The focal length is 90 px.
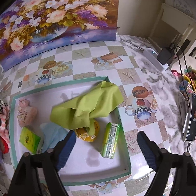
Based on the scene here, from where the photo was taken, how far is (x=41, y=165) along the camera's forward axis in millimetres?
53

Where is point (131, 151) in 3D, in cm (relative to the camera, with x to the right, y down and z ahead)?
(7.6, 12.3, 17.9)

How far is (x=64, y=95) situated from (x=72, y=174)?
19.9 centimetres

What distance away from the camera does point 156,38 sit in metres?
0.420

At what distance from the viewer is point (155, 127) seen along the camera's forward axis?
0.663ft

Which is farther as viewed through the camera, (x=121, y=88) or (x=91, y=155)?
(x=121, y=88)

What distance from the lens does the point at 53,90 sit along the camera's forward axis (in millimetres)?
229

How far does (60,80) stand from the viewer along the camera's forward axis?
0.255 m

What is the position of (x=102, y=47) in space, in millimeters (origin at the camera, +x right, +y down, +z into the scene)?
(15, -198, 322)

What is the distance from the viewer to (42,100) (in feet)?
0.733

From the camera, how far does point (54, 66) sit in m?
0.279

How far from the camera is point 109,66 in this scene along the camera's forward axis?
0.923 ft

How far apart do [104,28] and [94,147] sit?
1.368 ft

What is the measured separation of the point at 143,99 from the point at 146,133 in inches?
3.67

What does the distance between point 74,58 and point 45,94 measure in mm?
151

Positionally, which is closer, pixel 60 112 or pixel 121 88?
pixel 60 112

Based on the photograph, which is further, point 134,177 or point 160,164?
point 134,177

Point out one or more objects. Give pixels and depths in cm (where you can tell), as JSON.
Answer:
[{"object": "power strip", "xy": [155, 59], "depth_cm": 28.5}, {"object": "phone", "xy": [192, 119]}, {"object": "green cloth", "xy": [89, 105], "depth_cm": 19.5}, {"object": "green tissue pack", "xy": [29, 139], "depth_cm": 15.5}, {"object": "light blue face mask", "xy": [54, 134], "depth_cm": 16.9}, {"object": "flower painting", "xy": [51, 25]}]
